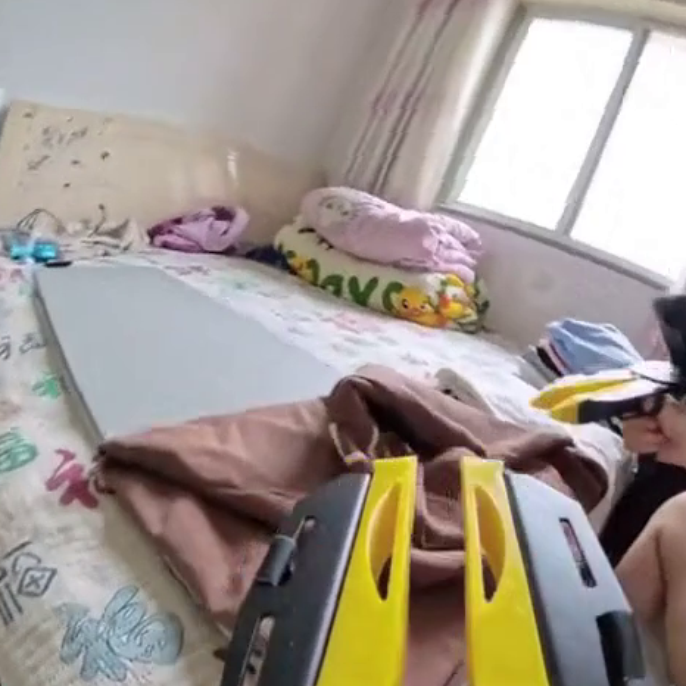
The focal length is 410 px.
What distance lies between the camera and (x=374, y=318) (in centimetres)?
198.8

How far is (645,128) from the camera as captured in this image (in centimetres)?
220.0

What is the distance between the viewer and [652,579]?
0.592 meters

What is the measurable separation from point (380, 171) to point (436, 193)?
18.51 inches

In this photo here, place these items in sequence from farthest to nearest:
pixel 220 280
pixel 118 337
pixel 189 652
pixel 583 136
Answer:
pixel 583 136
pixel 220 280
pixel 118 337
pixel 189 652

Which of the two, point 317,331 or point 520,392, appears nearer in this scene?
point 520,392

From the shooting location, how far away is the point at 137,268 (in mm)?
1871

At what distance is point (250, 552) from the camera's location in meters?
0.386

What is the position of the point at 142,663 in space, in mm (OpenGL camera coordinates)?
(-188, -246, -261)

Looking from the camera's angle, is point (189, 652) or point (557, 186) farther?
point (557, 186)

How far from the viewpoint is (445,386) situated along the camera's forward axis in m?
1.007

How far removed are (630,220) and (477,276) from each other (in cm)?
112.1

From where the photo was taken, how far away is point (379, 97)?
3138 mm

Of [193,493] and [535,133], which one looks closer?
[193,493]

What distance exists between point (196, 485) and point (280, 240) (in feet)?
8.315

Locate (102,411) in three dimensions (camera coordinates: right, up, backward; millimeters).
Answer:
(-395, -87, -622)

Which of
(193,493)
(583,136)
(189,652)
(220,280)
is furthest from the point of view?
(583,136)

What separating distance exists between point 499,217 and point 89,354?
275.5 cm

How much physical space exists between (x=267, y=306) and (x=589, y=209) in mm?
2249

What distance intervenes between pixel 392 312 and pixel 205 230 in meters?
1.442

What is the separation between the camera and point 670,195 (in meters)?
2.080

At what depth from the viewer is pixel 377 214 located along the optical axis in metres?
2.390

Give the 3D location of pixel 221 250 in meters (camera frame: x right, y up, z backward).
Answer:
(-0.825, 0.634, -2.804)
